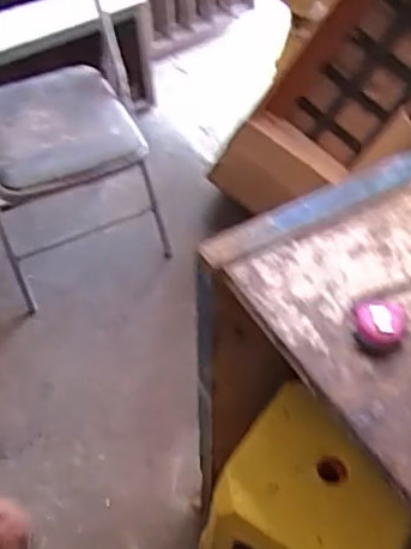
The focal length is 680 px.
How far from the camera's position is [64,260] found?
1714 mm

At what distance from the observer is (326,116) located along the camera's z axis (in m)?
1.646

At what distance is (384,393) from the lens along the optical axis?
2.600 feet

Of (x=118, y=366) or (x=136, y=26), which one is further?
(x=136, y=26)

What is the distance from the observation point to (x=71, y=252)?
5.634ft

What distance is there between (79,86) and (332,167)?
2.028ft

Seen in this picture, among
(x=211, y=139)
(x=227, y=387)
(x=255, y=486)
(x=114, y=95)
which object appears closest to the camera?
(x=255, y=486)

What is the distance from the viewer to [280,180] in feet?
5.162

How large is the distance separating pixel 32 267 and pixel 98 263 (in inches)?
6.51

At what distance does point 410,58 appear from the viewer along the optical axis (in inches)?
64.24

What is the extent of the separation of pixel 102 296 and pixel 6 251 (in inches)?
10.62

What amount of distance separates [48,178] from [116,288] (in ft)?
1.286

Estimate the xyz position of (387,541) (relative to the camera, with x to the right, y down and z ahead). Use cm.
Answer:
(23.8, 34.9, 90.1)

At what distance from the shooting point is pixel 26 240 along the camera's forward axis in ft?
5.619

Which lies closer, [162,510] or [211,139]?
[162,510]

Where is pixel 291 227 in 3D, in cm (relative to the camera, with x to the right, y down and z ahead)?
(12.1, -6.7, 95.1)

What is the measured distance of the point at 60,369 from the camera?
65.05 inches

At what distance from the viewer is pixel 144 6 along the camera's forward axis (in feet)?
5.942

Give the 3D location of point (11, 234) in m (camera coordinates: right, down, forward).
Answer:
(-0.492, -0.102, 1.701)

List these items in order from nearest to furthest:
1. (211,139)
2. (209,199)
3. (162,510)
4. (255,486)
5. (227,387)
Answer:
(255,486) < (227,387) < (162,510) < (209,199) < (211,139)

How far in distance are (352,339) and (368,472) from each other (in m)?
0.286

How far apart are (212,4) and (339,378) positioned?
1.877 m

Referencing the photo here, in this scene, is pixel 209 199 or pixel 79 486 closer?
pixel 79 486
